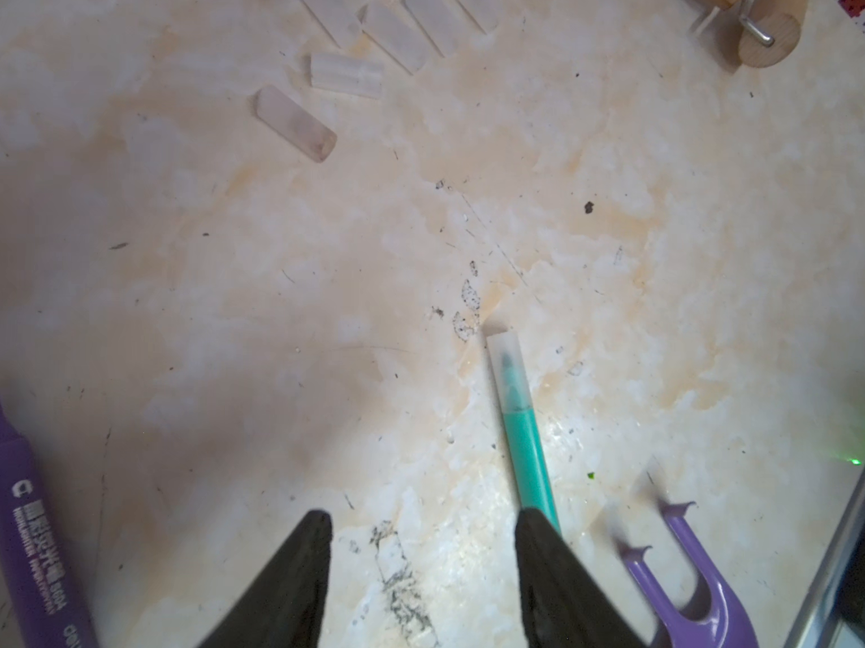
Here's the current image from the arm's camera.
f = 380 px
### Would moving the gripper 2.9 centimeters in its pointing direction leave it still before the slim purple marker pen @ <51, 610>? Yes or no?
no

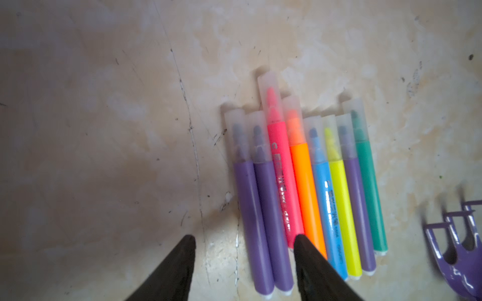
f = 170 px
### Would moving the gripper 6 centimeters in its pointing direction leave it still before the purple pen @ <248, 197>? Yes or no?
no

